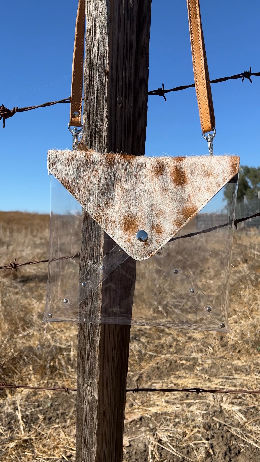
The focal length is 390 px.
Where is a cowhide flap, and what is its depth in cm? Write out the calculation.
Position in the image: (140, 191)
Edges: (49, 171), (214, 194)
Size in pixels = √((214 − 49)² + (194 − 171)²) = 167 px
True size ≈ 21.7 cm
Depth = focal length × true size / size in pixels = 390 × 21.7 / 167 = 50.7 cm
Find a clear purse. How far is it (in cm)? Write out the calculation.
Position in the image: (158, 276)
Edges: (49, 270), (230, 269)
Size in pixels = √((230 − 49)² + (270 − 269)²) = 181 px
True size ≈ 24.4 cm
Depth = focal length × true size / size in pixels = 390 × 24.4 / 181 = 52.6 cm
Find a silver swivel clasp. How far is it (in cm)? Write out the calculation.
Position in the image: (210, 141)
Edges: (210, 155), (213, 129)
Size in pixels = √((213 − 210)² + (155 − 129)²) = 26 px
True size ≈ 3.5 cm
Depth = focal length × true size / size in pixels = 390 × 3.5 / 26 = 52.5 cm
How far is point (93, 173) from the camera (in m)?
0.505
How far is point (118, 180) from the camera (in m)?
0.504
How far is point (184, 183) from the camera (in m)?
0.504
